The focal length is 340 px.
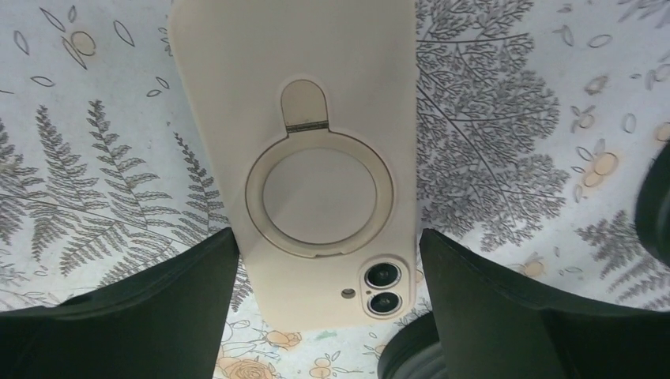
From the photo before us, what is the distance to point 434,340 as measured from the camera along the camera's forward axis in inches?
7.00

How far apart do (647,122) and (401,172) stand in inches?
3.99

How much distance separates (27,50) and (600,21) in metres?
0.192

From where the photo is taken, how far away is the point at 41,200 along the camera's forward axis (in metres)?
0.139

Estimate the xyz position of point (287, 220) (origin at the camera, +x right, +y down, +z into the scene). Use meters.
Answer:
(-0.019, 0.011, 0.135)

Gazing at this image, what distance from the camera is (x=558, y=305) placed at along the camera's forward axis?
70 mm

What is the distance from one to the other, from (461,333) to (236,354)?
14.0cm

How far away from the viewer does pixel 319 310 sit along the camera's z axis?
6.35 inches

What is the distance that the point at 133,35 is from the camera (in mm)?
110

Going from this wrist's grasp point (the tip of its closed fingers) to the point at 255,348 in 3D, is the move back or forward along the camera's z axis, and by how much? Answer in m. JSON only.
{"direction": "forward", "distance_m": 0.043}

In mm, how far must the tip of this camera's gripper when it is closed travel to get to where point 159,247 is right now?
79

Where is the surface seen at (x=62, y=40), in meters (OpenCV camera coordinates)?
(-0.090, -0.050, 0.110)

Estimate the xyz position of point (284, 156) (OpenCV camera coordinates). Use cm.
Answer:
(-1.9, -1.3, 12.2)

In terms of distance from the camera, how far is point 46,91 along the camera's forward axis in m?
0.118

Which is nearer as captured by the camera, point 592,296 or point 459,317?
point 459,317

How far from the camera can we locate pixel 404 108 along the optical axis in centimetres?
11.6

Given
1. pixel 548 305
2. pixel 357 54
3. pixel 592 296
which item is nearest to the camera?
pixel 548 305

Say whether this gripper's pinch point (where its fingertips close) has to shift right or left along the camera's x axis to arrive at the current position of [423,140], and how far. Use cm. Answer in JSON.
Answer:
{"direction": "right", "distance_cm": 3.6}

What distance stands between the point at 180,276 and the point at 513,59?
0.129 meters

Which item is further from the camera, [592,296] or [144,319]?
[592,296]

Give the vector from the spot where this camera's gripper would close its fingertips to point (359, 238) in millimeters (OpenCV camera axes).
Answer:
(12, 0, -10)

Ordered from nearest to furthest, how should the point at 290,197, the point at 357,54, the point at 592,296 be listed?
the point at 357,54, the point at 290,197, the point at 592,296

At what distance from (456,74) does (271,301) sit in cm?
12.4

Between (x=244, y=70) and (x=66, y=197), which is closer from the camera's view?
(x=244, y=70)

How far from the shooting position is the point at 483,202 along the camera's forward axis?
149mm

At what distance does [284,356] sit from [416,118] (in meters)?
0.154

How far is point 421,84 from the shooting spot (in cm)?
12.2
